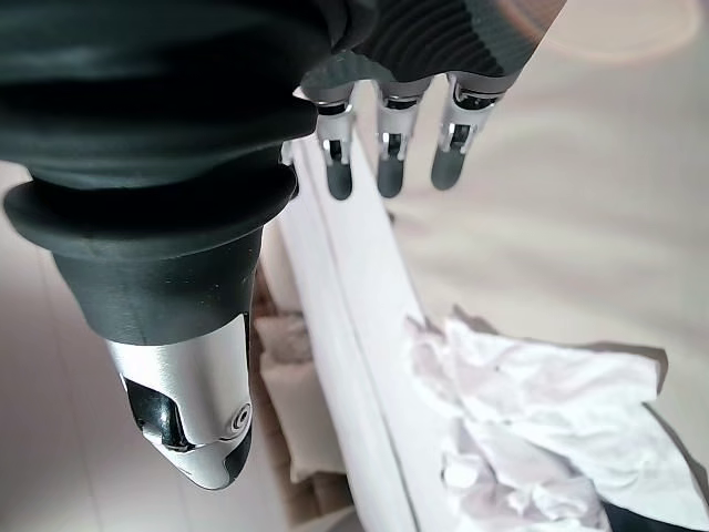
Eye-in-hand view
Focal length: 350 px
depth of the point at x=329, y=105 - 0.128 m
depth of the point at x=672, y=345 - 0.283 m
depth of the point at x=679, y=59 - 0.260 m
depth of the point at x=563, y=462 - 0.368 m
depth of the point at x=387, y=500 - 0.908 m
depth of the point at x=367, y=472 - 0.978 m
